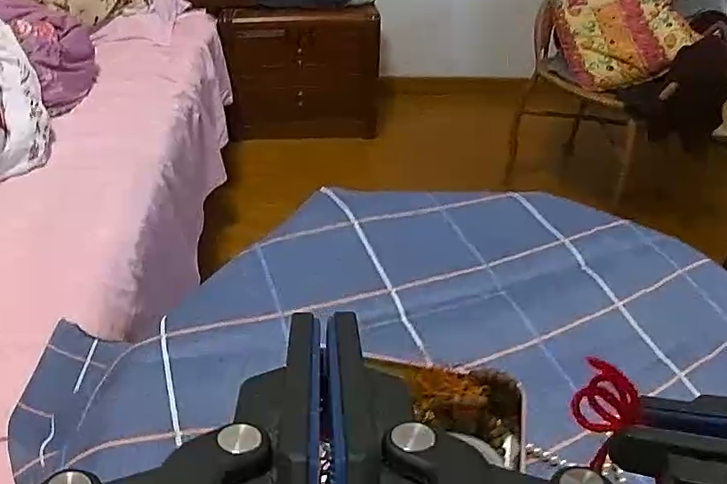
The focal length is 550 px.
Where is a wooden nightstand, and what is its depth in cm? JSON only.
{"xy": [302, 66], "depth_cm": 178.4}
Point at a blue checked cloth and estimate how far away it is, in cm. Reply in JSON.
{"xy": [530, 287], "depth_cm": 43.3}
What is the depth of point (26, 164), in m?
0.885
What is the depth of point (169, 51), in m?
1.430
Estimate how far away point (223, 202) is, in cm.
159.6
